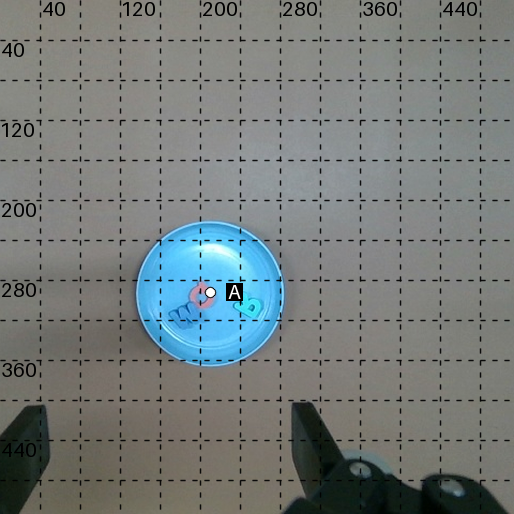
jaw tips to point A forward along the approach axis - 40.4 cm
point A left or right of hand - right
